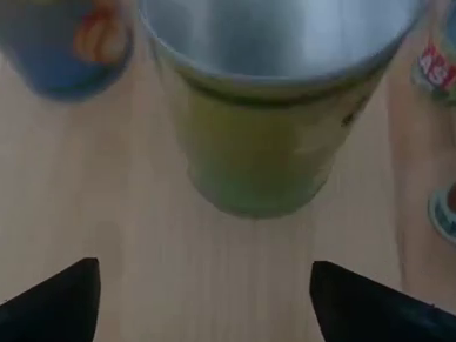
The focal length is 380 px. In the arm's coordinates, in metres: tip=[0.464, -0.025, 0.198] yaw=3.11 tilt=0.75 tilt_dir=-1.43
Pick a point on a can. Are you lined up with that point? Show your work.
Can: at (62, 39)
Going straight down, the gripper lands at: (224, 307)
Gap right in the picture: about -0.060 m
Gap up in the picture: about 0.107 m
Picture right, in the arm's axes = (cos(yaw), sin(yaw)) = (cos(3.11), sin(3.11)) = (-1.000, 0.032)
Picture up, in the arm's axes = (-sin(yaw), cos(yaw)) = (-0.032, -1.000)
Move = gap right * picture right + gap up * picture up = -0.060 * (-1.000, 0.032) + 0.107 * (-0.032, -1.000) = (0.057, -0.109) m
Goal = tip + move = (0.464, -0.025) + (0.057, -0.109) = (0.521, -0.134) m
Distance to move = sqrt(0.057^2 + (-0.109)^2) = 0.123 m
Lined up (within 0.02 m)? 0.123 >= 0.02, so no
